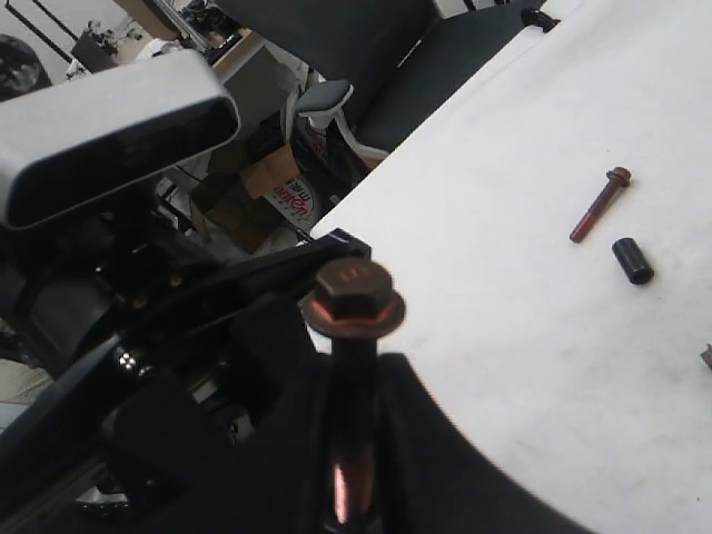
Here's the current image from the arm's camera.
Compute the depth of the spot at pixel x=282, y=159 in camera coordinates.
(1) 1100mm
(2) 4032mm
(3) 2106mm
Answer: (3) 2106mm
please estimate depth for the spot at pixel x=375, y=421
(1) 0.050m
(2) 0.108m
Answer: (2) 0.108m
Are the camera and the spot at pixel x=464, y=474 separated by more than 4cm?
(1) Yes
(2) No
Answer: (1) Yes
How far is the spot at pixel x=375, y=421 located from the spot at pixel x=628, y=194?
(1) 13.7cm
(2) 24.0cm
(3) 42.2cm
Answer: (3) 42.2cm
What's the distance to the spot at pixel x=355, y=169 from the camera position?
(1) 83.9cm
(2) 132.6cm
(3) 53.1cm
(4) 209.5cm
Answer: (4) 209.5cm
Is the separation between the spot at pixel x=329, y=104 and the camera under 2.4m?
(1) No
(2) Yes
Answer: (2) Yes
